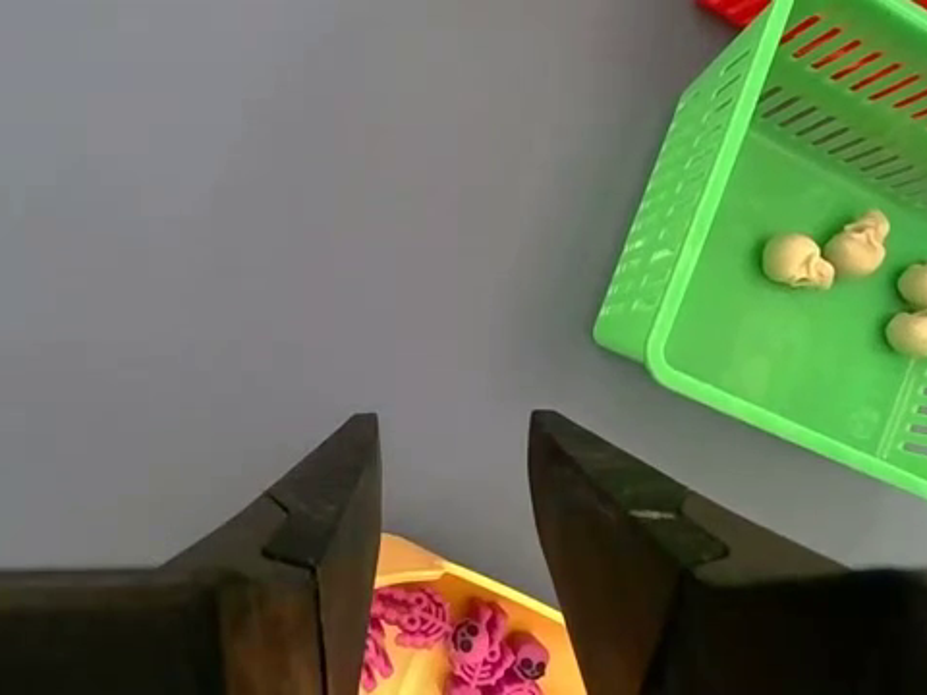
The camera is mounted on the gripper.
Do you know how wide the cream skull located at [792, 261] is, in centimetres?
2.0 centimetres
